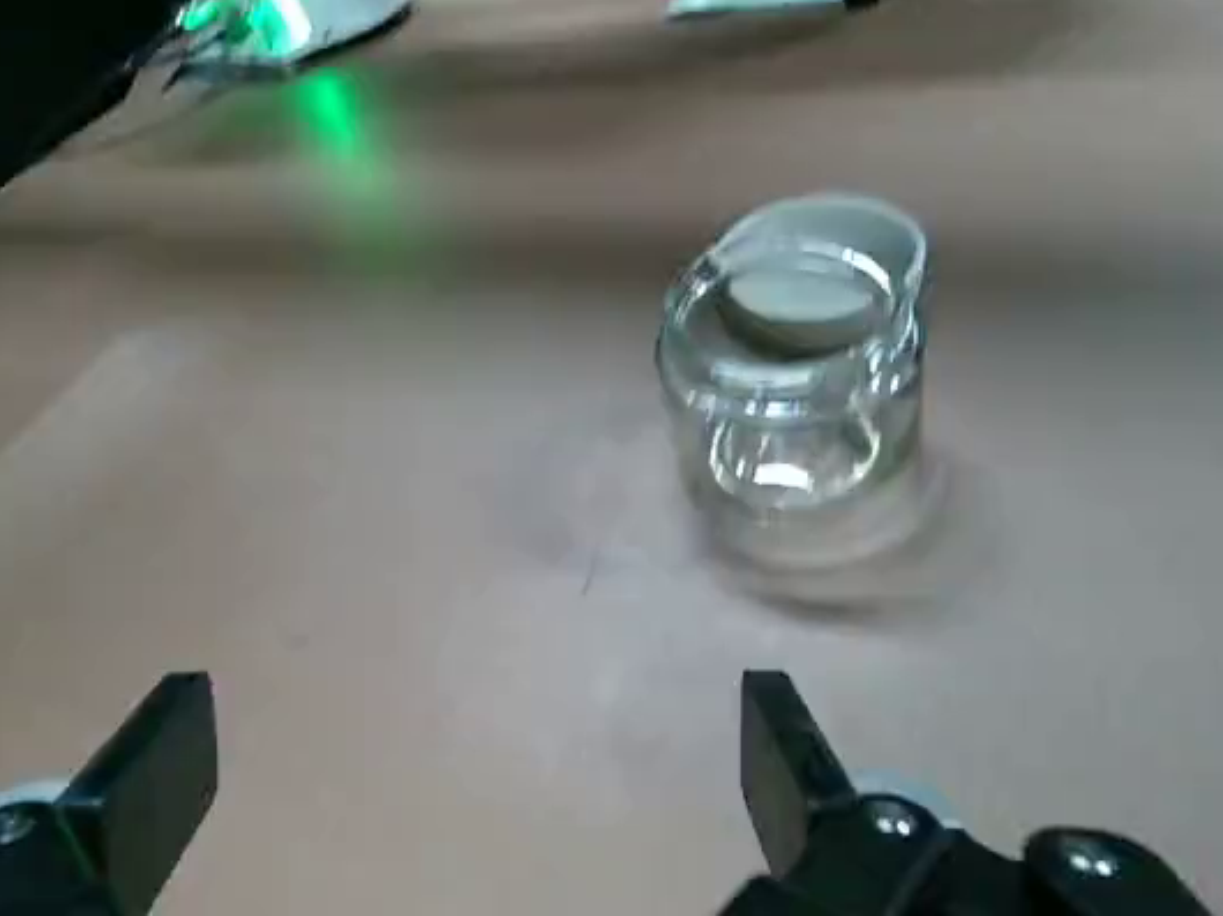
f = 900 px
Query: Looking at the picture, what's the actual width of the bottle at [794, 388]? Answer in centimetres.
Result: 9 centimetres
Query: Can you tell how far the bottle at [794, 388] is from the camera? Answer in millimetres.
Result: 283 millimetres
